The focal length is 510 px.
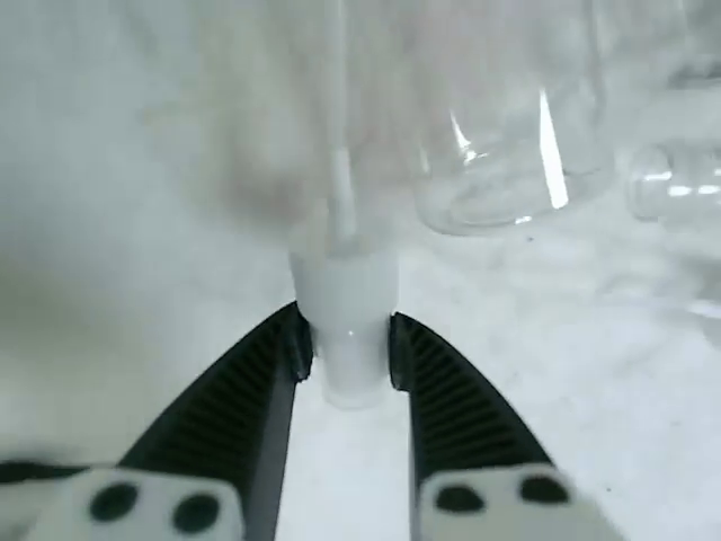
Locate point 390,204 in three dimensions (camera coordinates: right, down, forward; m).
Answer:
(0.006, -0.019, 0.146)

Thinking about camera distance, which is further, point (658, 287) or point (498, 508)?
point (658, 287)

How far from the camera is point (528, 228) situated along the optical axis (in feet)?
0.50

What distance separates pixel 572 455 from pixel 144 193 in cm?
16.8

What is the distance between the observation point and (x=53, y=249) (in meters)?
0.14

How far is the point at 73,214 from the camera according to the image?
0.461 feet

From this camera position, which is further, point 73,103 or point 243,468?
point 73,103

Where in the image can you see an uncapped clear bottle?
(507, 135)

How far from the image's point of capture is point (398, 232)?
15.0 centimetres

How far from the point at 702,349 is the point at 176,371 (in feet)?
0.57

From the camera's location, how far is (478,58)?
0.13m

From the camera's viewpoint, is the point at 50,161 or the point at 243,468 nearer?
the point at 243,468

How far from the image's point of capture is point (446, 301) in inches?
6.27

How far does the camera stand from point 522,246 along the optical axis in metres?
0.15

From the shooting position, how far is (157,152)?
13.6cm

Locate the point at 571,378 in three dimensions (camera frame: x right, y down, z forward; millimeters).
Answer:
(68, 36, 173)

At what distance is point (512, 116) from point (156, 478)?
120 millimetres

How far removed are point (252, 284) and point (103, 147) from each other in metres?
0.05
